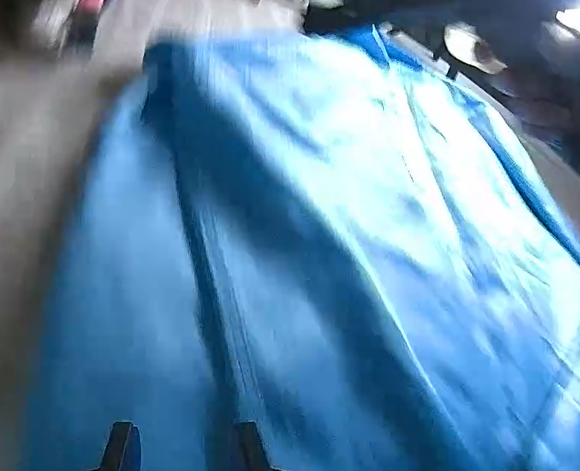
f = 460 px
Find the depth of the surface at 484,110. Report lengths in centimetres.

58.1 centimetres

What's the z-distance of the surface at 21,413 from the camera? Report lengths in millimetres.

139 millimetres

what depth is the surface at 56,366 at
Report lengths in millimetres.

149 millimetres

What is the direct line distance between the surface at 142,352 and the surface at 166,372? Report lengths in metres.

0.012 metres

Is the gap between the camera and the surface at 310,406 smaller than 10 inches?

yes

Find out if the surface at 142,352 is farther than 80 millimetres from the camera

yes

